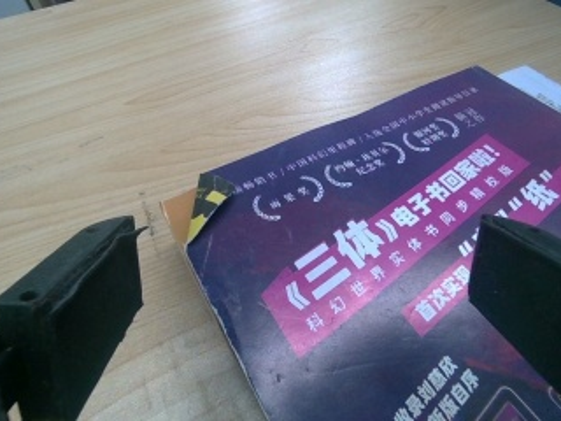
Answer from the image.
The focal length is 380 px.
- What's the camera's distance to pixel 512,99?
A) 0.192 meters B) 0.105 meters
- A)
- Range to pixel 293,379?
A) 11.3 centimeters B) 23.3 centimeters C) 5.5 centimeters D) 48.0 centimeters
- A)
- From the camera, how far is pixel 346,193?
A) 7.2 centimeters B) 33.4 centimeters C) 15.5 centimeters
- C)
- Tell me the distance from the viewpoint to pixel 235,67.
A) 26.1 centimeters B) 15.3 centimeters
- A)
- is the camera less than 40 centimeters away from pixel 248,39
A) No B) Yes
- B)
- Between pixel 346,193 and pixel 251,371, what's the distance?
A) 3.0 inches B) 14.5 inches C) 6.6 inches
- A)
